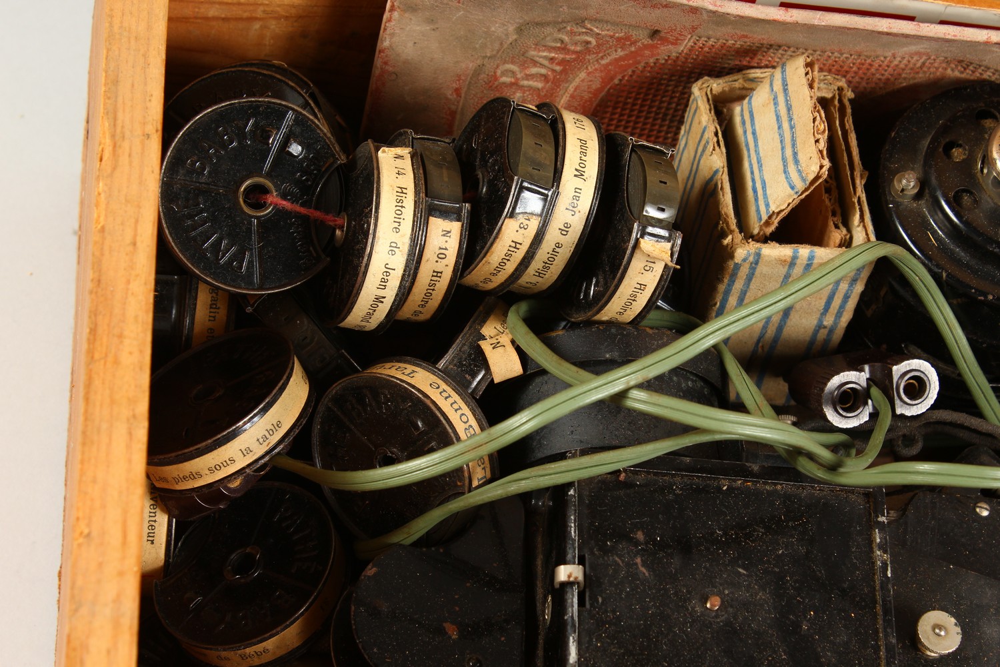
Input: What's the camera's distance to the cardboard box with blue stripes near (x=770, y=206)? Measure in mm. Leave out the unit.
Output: 351
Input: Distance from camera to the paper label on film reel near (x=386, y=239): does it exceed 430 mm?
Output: no
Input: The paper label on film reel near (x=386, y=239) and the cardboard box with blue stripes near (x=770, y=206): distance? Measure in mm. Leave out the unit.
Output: 111
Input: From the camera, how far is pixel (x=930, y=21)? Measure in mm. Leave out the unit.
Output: 367
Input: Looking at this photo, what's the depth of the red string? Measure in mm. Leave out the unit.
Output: 332
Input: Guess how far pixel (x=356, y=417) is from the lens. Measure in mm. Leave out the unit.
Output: 336
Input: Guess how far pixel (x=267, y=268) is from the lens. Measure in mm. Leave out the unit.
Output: 335
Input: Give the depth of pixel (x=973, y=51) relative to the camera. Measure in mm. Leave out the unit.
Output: 375
